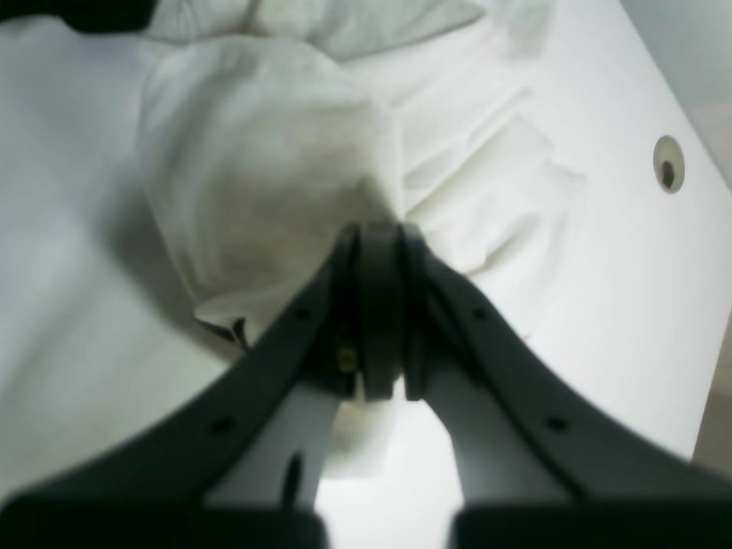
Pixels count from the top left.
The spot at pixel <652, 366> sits 0.461 metres from the camera.
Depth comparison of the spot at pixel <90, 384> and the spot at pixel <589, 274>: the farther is the spot at pixel <589, 274>.
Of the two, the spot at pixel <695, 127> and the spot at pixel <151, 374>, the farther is the spot at pixel <695, 127>.
